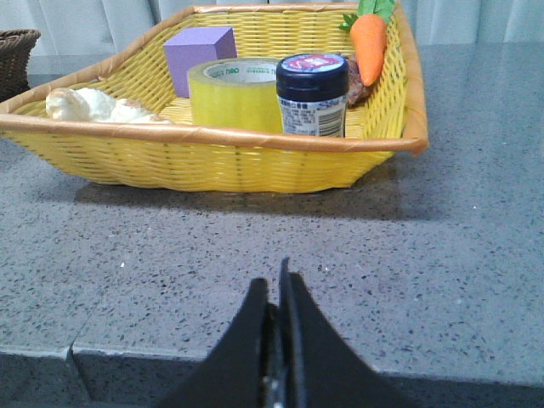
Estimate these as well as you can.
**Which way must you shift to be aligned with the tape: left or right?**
left

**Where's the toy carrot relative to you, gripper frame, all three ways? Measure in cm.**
9.7 right, then 6.4 up, then 35.8 forward

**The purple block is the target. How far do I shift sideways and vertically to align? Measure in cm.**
7.9 left, then 5.2 up

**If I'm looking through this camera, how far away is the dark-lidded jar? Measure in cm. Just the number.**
26.2

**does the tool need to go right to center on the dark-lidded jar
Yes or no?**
yes

